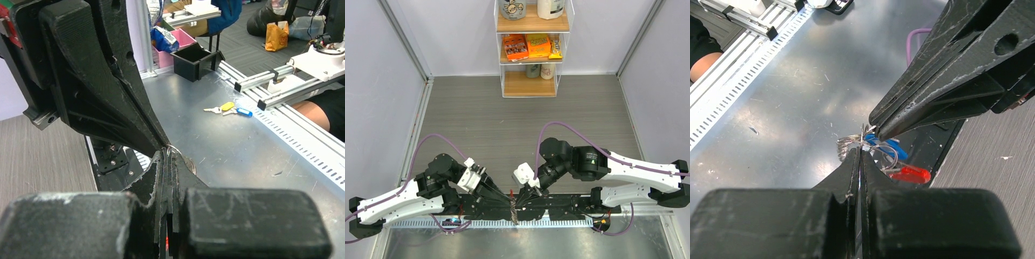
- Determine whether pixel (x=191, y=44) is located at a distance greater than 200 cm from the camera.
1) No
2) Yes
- 1
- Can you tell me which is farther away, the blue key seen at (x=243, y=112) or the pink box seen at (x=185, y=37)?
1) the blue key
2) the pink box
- 2
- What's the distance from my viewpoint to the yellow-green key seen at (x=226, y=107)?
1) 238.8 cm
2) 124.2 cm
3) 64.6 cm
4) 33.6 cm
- 3
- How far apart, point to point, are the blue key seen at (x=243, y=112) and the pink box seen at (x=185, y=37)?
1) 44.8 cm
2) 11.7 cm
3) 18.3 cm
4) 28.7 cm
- 1
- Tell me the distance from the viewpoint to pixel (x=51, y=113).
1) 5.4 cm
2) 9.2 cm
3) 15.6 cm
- 3
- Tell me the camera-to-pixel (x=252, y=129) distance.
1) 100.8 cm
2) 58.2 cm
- 2
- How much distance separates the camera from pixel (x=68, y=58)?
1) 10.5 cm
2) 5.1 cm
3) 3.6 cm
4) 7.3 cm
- 1
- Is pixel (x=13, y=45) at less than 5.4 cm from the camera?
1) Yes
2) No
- 2
